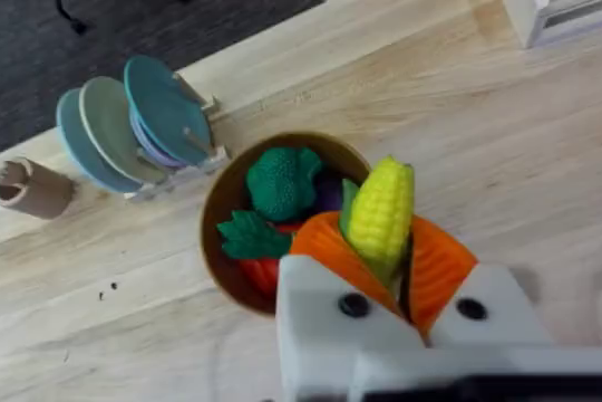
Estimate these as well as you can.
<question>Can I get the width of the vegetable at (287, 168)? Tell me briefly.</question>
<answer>Looks like 0.049 m.</answer>
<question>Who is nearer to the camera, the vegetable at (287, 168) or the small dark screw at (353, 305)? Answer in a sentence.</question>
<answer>The nearer one is the small dark screw.</answer>
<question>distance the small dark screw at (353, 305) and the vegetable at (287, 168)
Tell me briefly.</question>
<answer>Close to 0.187 m.</answer>
